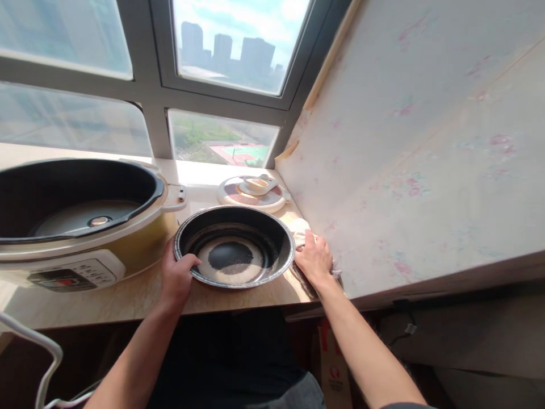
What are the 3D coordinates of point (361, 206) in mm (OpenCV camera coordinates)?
(200, 6, 421)

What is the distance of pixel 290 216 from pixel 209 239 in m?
0.297

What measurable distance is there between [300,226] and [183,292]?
361 millimetres

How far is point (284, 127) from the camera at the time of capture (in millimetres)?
752

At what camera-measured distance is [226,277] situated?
38.8cm

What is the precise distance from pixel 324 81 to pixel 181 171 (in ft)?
2.141

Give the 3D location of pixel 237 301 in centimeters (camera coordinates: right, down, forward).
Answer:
(-7.3, 26.9, 36.1)

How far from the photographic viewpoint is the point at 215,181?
2.371 ft

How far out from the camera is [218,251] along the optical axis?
0.438 meters

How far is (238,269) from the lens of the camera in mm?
414

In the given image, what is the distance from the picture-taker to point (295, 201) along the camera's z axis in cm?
69.9

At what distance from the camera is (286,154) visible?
31.22 inches

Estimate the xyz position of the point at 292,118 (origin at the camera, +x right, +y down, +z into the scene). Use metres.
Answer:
(0.080, -0.463, 0.726)

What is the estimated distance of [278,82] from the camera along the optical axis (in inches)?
25.38

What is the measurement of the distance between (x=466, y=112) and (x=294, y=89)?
0.567 metres

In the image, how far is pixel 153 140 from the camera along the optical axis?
0.693m
